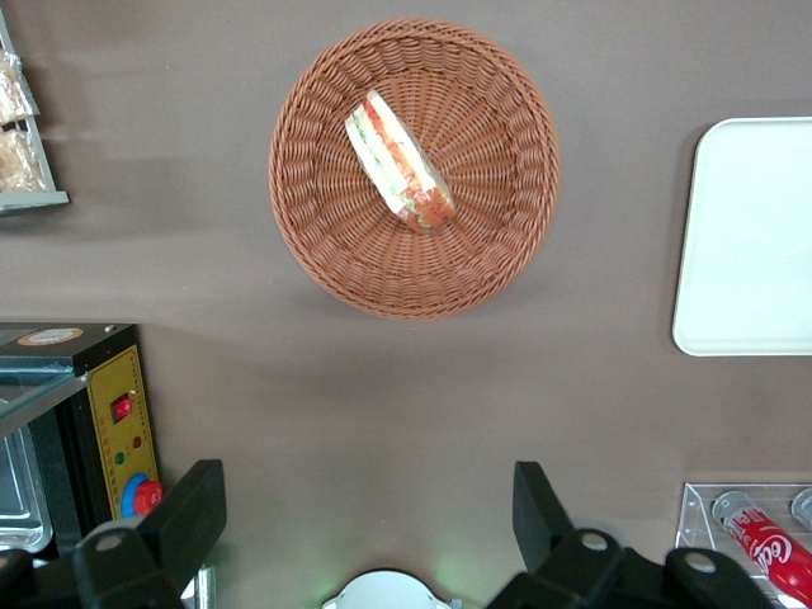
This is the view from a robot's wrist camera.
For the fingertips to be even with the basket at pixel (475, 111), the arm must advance 38.9 centimetres.
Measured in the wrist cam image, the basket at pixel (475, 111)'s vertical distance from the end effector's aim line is 20.0 centimetres up.
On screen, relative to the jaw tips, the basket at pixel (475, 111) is higher.
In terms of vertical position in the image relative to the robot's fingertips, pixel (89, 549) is further down.
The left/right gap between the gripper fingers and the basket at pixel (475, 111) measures 8.3 centimetres right.
